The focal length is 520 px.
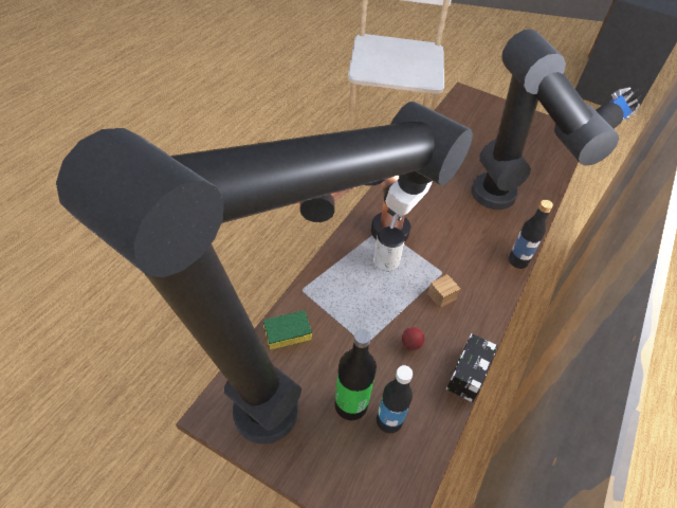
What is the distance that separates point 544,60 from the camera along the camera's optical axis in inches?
47.79

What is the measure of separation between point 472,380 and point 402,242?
15.60 inches

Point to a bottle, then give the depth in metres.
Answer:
[530,237], 1.361 metres

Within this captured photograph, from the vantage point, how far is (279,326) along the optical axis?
4.136 ft

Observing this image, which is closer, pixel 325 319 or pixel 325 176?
pixel 325 176

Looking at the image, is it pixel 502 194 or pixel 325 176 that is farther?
pixel 502 194

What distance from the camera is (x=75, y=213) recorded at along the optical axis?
511 mm

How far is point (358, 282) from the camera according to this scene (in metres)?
1.399

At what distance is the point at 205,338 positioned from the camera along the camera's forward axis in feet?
2.385

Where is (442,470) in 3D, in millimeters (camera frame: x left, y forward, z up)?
(-222, 1092, -461)

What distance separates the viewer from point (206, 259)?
1.975 feet

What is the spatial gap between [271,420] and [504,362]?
1202mm

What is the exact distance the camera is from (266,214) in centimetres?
238.3

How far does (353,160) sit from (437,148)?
211 millimetres

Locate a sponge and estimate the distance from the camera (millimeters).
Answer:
(287, 329), 1256 millimeters

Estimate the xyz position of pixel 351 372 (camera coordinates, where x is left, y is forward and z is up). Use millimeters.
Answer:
(-26, 1002, -229)

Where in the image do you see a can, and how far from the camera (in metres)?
(388, 248), 1.348 metres

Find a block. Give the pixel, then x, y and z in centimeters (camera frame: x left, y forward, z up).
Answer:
(443, 291), at (-27.3, 133.0, -9.8)

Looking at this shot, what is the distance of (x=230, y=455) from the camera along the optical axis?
1.095 m

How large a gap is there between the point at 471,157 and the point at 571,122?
1.650ft

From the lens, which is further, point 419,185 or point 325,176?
point 419,185
